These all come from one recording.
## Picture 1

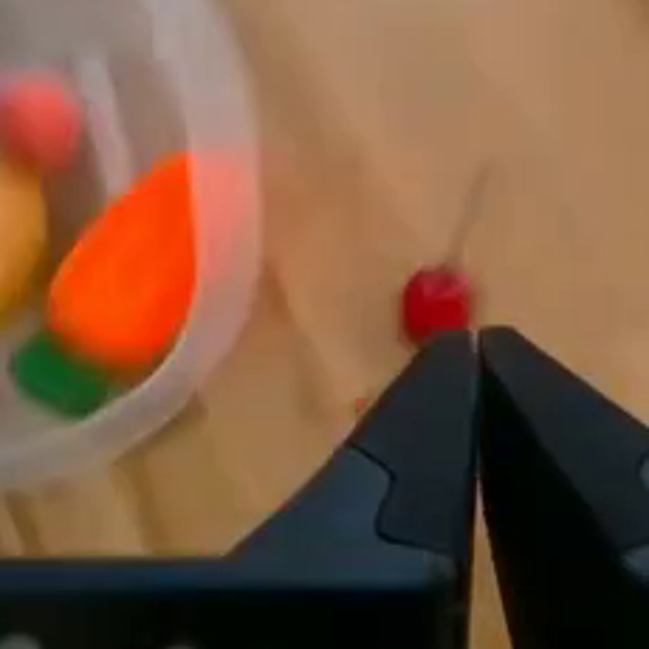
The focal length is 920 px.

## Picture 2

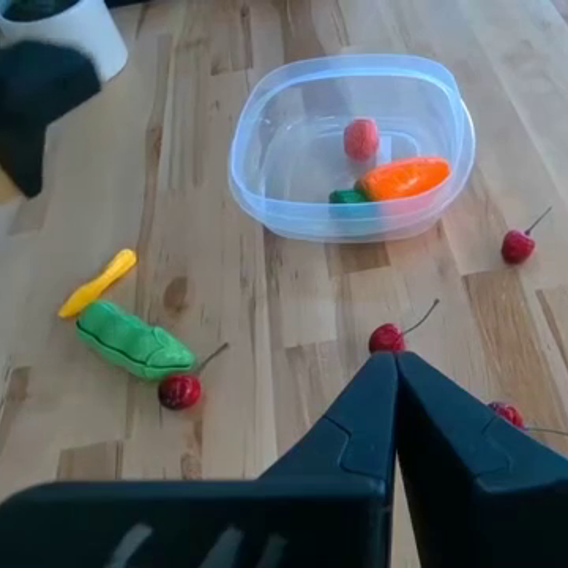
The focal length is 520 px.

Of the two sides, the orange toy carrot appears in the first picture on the left.
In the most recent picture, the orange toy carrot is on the right.
